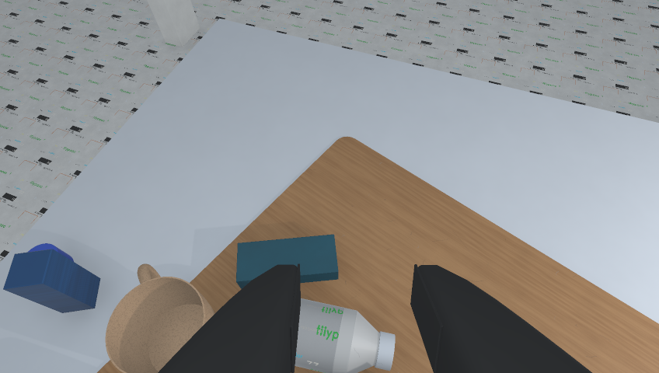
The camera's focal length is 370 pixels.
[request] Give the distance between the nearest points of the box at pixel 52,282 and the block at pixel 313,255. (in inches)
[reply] 5.8 inches
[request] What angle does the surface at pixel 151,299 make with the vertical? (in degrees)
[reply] 3°
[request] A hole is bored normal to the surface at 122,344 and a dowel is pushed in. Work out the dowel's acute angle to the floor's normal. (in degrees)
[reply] 88°
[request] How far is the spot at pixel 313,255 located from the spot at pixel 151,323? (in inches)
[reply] 6.7 inches
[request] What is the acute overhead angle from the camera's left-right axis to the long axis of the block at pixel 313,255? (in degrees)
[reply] 5°
